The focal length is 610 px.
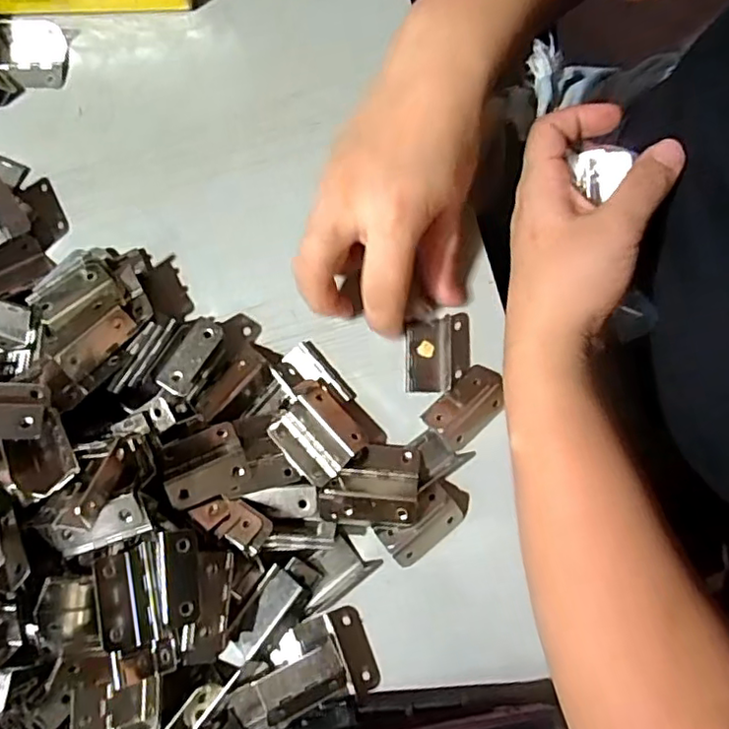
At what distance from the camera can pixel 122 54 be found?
0.38 metres

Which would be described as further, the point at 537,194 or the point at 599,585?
the point at 537,194

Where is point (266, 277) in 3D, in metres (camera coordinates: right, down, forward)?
(-0.056, -0.049, 0.347)

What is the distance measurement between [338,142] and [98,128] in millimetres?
164

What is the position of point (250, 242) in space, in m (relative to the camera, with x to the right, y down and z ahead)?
(-0.066, -0.070, 0.354)

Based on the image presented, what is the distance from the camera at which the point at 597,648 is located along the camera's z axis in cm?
24.8

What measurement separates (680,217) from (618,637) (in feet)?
0.62

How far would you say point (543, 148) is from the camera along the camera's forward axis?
0.31 metres

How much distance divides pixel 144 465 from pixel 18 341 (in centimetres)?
9.9

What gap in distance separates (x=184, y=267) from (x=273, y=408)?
3.86 inches

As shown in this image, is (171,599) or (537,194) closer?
(171,599)

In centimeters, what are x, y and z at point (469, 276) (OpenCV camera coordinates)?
(5.8, -4.9, 33.8)

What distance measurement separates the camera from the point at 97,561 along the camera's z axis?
27.7 cm

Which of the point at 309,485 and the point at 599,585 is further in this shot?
the point at 309,485

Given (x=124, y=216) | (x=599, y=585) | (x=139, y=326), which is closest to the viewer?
(x=599, y=585)

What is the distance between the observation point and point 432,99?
0.28 m

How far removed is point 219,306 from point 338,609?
0.17 metres

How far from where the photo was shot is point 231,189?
0.36 m

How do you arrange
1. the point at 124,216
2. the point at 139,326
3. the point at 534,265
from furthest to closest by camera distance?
1. the point at 124,216
2. the point at 139,326
3. the point at 534,265

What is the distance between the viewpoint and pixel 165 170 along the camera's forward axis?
36.0 cm

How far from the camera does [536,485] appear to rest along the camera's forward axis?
0.900 ft

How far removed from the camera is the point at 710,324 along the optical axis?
0.872 feet

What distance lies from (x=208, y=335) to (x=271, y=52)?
0.628 ft
